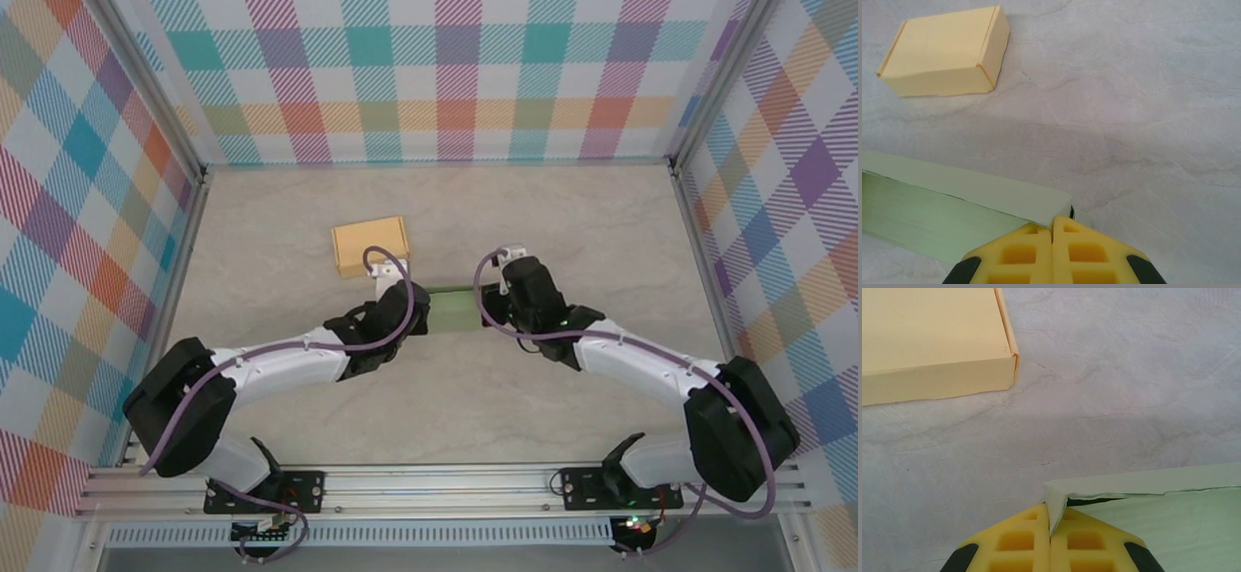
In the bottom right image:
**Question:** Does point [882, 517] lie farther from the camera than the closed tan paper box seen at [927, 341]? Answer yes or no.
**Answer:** no

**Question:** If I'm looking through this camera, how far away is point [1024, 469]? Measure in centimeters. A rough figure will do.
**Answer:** The camera is 21 centimeters from point [1024, 469].

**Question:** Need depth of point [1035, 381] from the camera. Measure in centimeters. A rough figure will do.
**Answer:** About 25 centimeters from the camera.

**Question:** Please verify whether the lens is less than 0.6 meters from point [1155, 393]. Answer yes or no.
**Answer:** yes

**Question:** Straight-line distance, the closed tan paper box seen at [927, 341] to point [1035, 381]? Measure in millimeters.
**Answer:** They're about 108 millimeters apart.

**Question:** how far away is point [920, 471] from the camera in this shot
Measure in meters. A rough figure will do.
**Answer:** 0.19 meters, roughly.

